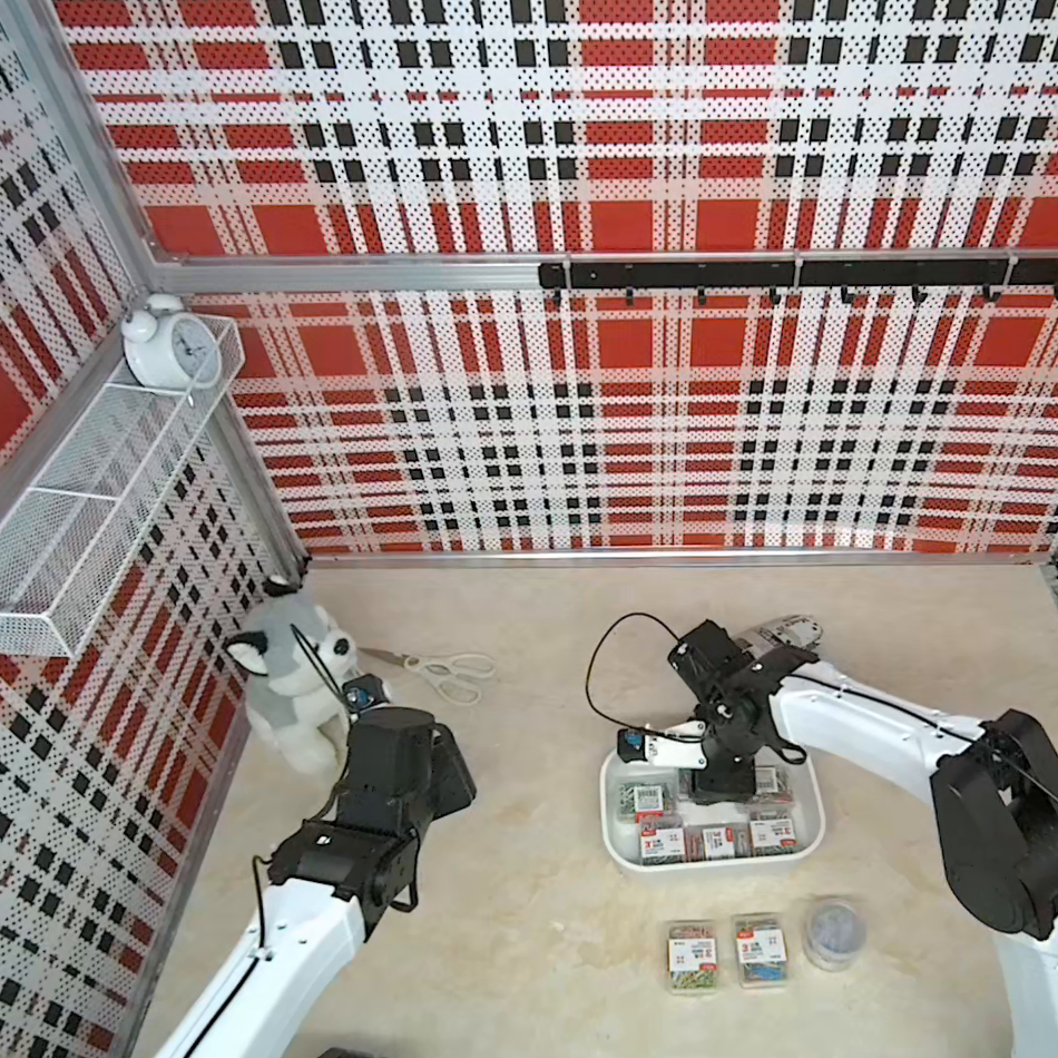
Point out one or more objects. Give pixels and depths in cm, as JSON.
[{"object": "white wire mesh shelf", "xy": [40, 585], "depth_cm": 69.6}, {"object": "white alarm clock", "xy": [162, 345], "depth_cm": 81.0}]
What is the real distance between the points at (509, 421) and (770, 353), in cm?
35.7
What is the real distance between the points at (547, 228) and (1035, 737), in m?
0.724
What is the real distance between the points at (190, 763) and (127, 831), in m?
0.137
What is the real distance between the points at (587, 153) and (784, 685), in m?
0.582
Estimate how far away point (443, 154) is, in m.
0.836
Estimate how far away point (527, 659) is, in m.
1.125
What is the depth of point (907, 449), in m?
1.157
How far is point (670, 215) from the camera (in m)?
0.888
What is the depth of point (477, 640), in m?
1.159
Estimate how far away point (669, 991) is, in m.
0.835
